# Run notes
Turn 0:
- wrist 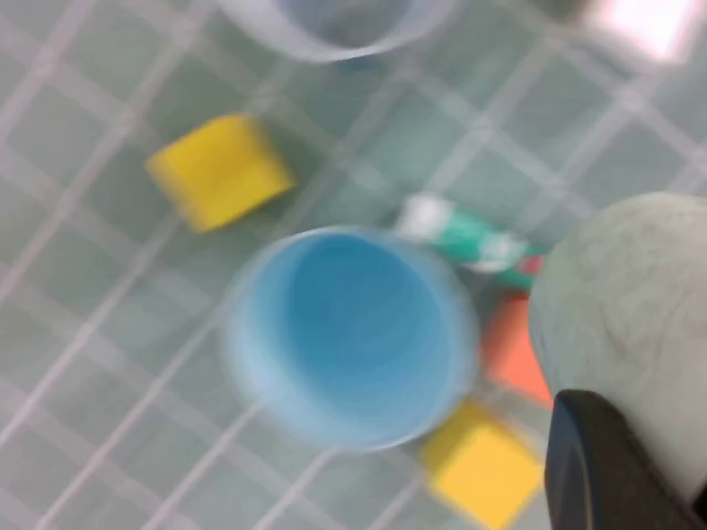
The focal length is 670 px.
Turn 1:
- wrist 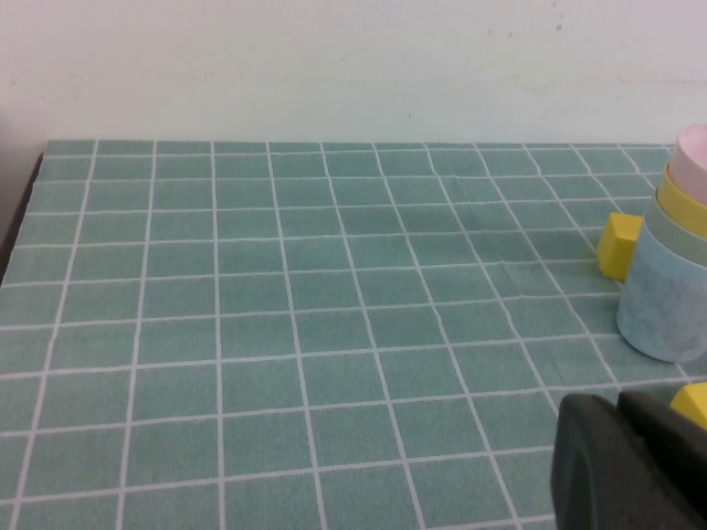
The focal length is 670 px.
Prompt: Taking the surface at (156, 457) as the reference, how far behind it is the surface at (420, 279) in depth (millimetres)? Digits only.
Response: 132

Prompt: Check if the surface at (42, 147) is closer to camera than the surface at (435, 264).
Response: no

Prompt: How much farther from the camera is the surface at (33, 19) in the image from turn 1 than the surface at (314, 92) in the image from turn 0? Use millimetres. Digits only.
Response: 232

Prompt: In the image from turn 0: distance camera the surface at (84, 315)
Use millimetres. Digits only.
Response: 309

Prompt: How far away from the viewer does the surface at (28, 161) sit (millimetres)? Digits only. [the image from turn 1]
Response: 592

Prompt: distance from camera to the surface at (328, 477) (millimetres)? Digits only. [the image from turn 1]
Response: 345

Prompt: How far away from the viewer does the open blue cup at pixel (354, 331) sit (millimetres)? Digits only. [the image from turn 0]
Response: 297

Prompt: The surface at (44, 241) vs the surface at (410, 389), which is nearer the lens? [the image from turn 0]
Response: surface at (410, 389)

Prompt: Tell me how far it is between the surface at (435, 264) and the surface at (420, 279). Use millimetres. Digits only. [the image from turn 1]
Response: 24

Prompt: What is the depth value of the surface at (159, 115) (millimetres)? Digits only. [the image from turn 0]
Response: 294

